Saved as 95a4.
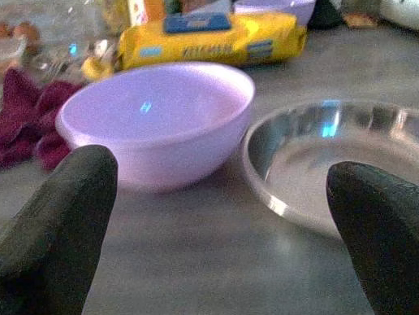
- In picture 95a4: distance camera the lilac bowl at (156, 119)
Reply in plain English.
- Close to 0.282 m.
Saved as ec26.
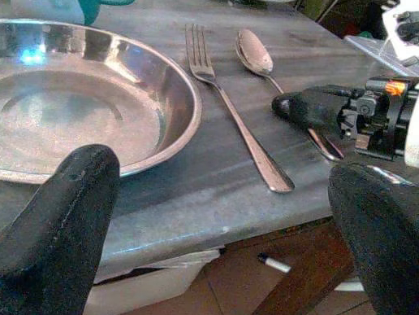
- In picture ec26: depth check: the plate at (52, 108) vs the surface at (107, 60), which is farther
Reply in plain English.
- The more distant is the surface at (107, 60).
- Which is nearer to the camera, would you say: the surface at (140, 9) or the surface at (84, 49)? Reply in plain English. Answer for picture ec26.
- The surface at (84, 49) is nearer the lens.
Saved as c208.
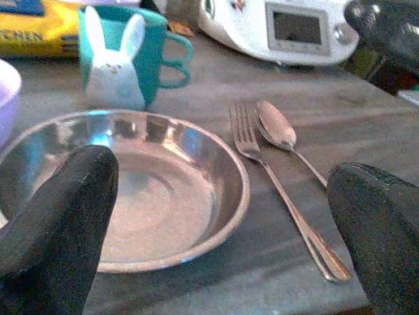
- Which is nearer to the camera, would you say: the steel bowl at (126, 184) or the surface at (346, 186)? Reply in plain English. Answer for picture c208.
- I'd say the surface at (346, 186).
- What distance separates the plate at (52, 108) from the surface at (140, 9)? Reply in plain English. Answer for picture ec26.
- Around 0.234 m, point to point.
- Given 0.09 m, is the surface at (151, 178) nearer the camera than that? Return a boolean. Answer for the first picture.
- False
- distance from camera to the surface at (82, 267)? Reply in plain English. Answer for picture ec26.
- It's about 0.073 m away.
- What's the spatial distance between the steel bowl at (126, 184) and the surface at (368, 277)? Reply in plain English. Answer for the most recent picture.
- It's about 0.189 m.
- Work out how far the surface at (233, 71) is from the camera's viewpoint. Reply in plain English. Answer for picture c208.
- That's 0.508 m.
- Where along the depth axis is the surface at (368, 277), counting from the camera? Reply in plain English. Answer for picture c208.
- Estimated at 0.081 m.
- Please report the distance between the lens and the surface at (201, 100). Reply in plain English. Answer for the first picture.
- 0.280 m from the camera.
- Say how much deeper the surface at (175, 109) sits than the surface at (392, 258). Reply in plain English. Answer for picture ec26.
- 0.151 m farther.
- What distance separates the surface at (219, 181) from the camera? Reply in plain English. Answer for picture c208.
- Around 0.248 m.
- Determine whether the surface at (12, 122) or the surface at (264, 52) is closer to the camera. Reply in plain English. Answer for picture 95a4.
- The surface at (12, 122) is in front.
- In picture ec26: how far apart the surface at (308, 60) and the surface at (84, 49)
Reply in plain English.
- The distance is about 0.295 m.
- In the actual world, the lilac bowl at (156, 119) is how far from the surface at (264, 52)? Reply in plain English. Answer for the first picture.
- Approximately 0.210 m.
